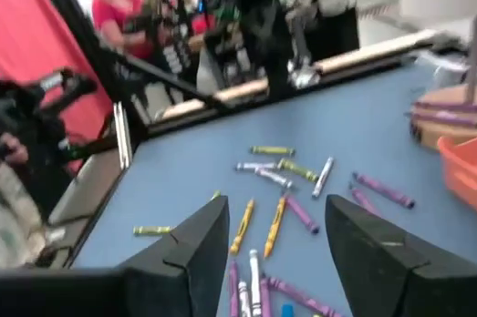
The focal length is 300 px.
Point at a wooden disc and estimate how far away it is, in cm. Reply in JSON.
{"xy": [427, 131], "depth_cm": 38.4}
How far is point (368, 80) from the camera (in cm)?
62.6
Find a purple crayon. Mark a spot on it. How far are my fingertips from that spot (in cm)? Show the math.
Where the fingertips would meet: pixel (278, 213), depth ≈ 10.9 cm
Purple crayon: pixel (372, 183), depth ≈ 37.0 cm
Forward = object depth − fingertip depth = 37.0 − 10.9 = 26.1 cm
Right of the fingertips ≈ 14.3 cm
Down from the fingertips ≈ 0.7 cm
Distance = √(forward² + right² + down²) = √(26.1² + 14.3² + 0.7²) = 29.8 cm
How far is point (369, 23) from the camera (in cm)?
361.8
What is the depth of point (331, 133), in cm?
50.1
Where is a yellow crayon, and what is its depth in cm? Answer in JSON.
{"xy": [234, 249], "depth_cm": 34.9}
